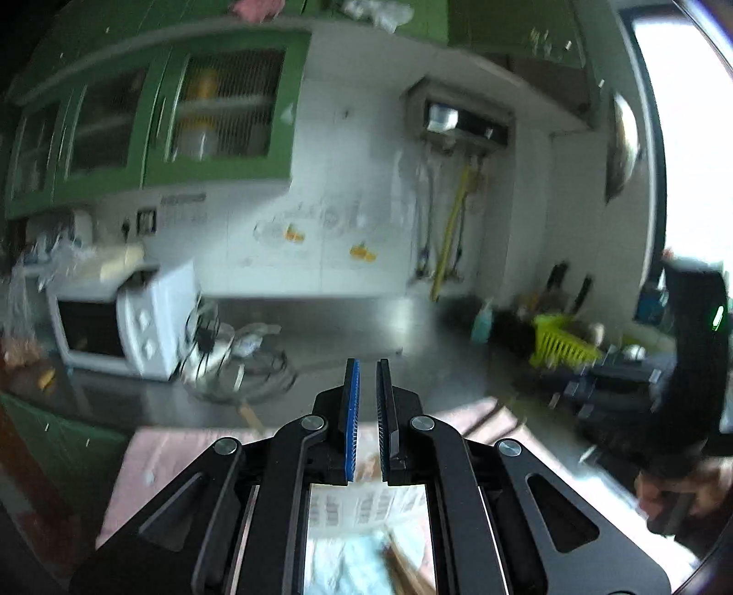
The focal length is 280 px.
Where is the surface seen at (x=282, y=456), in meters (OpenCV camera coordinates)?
(-0.023, 0.043, 0.064)

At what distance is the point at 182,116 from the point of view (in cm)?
46.8

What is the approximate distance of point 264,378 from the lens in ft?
2.160

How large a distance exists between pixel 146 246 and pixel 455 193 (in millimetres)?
1152

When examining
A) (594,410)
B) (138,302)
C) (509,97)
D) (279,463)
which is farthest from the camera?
(509,97)

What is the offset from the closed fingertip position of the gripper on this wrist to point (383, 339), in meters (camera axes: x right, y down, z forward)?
(0.047, 0.115, 0.836)

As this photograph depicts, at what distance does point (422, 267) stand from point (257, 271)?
598mm

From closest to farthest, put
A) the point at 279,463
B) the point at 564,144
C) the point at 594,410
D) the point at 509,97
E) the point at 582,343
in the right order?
the point at 279,463, the point at 594,410, the point at 582,343, the point at 509,97, the point at 564,144

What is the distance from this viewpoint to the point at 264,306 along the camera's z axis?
922 mm

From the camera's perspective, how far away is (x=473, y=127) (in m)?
0.764

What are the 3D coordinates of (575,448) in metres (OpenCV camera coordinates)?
(0.458, 0.340, 0.435)

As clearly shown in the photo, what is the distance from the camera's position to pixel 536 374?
16.6 centimetres

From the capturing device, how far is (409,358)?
0.844 m

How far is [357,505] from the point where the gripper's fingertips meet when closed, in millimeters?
235

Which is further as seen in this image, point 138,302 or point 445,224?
point 445,224

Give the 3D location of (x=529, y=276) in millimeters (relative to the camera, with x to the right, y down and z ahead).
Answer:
(659, -82, 1034)

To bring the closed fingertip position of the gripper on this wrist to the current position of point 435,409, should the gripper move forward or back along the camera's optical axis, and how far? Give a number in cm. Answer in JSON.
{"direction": "forward", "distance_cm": 47.4}

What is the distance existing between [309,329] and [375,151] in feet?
2.199

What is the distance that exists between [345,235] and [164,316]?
0.630 meters

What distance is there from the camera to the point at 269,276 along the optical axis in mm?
918

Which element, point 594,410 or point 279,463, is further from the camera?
point 594,410

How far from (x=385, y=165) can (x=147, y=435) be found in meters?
1.023

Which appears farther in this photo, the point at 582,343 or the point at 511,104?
the point at 511,104

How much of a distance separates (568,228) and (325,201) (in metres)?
0.929

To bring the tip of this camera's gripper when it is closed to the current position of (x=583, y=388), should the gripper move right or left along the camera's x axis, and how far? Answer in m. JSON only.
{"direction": "right", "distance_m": 0.136}

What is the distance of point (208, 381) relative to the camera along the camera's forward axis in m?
0.599

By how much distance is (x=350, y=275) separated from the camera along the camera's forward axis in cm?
99.9
